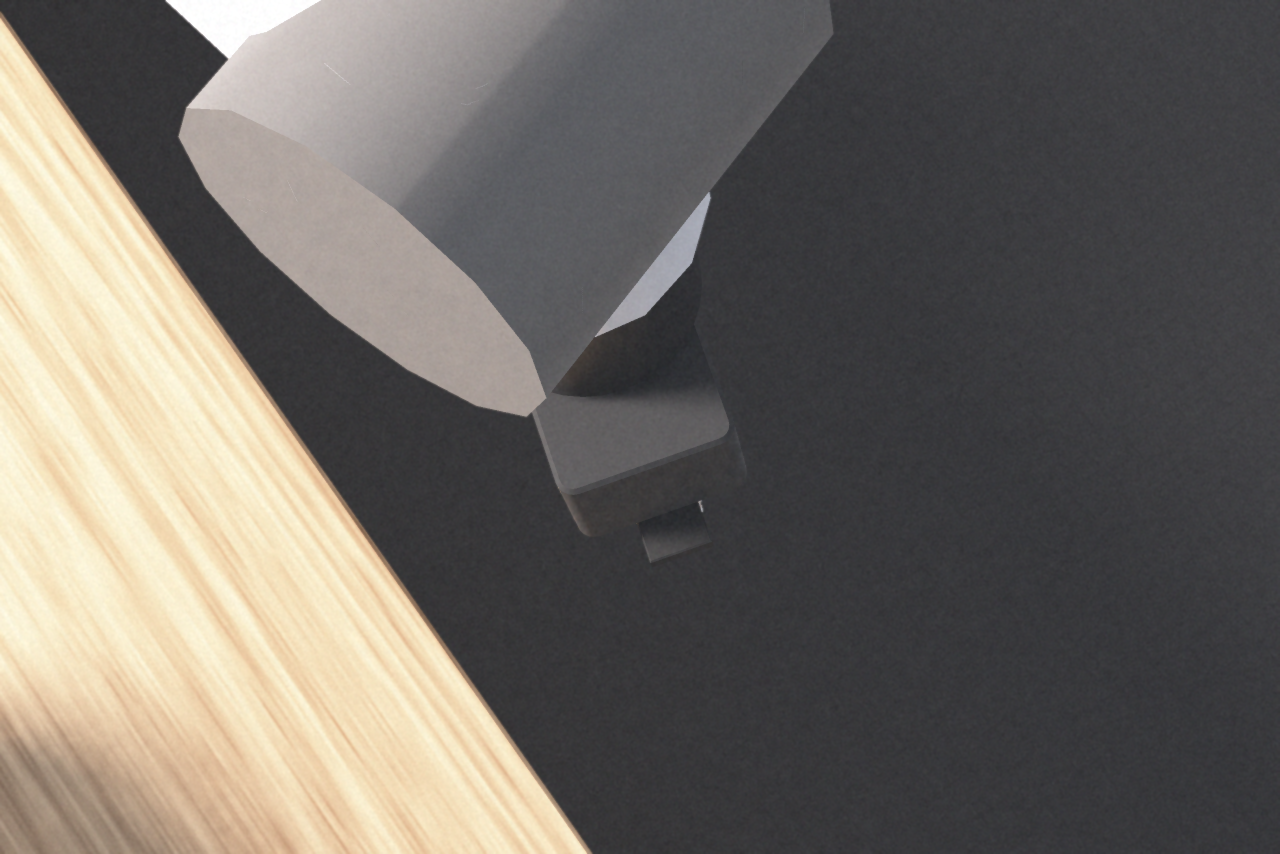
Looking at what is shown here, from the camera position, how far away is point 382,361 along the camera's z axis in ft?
6.471

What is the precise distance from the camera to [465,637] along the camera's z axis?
6.288 feet

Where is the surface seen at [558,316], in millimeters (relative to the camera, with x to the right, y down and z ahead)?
(-18, -24, 616)

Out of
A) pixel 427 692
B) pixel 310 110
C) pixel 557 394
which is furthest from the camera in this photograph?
pixel 427 692

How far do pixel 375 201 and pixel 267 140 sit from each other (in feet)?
0.101

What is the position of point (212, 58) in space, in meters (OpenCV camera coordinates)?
(-0.304, -0.262, 2.034)

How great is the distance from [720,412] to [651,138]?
0.165m

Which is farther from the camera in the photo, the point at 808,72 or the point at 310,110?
the point at 808,72

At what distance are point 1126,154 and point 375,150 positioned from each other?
1.520 meters

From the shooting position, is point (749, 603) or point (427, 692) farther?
point (749, 603)

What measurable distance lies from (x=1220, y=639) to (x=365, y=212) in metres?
1.429

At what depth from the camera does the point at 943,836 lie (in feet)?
6.216

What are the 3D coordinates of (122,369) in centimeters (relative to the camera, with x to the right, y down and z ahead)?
(-21.7, -2.4, 120.1)

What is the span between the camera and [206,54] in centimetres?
203.5

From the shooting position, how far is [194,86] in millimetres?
2027

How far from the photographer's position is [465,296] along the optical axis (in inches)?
23.99

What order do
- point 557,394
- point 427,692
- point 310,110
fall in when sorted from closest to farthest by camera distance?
point 310,110
point 557,394
point 427,692

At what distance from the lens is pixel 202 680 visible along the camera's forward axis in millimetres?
1162

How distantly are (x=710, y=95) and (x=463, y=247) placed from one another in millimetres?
71

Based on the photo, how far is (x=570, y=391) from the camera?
77.3 centimetres

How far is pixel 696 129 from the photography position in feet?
2.063

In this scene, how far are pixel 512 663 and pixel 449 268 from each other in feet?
4.355
